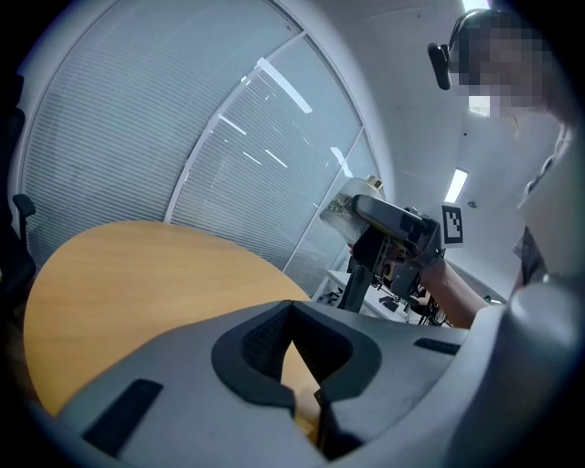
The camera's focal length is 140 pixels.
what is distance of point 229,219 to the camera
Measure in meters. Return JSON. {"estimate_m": 0.875}
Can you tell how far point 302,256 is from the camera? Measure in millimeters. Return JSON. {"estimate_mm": 1551}
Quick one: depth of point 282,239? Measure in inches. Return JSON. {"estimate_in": 49.6}
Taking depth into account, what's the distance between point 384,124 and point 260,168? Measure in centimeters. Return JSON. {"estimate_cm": 204.0}
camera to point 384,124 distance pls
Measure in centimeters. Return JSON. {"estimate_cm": 147.0}
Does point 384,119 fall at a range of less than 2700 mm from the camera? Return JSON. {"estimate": true}
